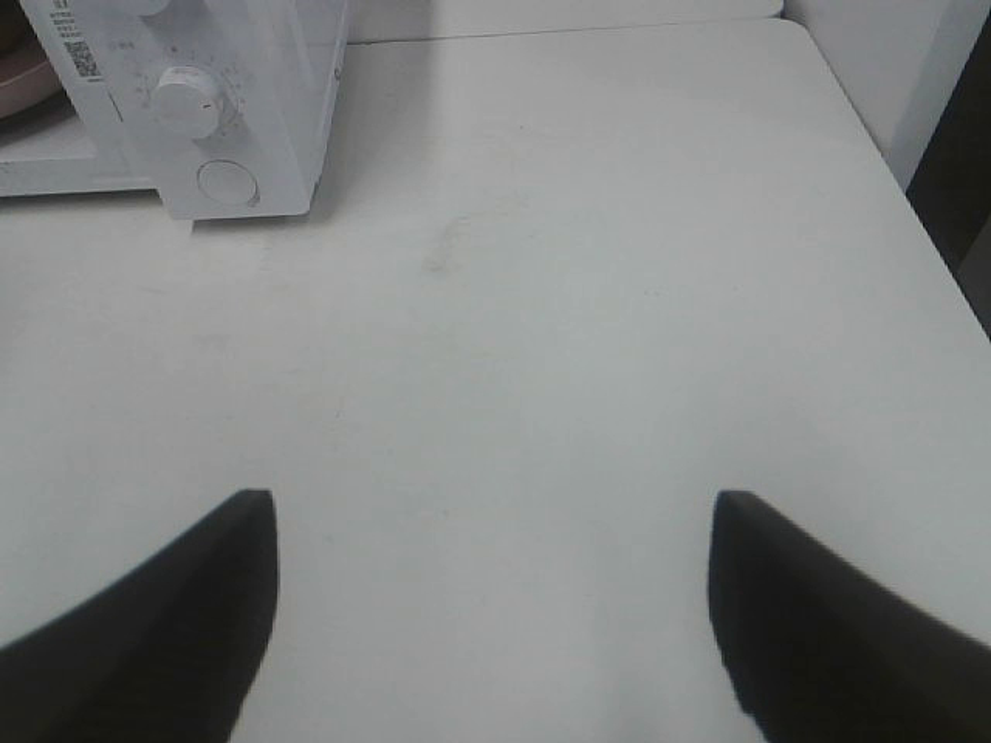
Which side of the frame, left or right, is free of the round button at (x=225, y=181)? right
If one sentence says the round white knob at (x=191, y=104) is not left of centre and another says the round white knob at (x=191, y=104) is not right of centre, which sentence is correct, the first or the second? the second
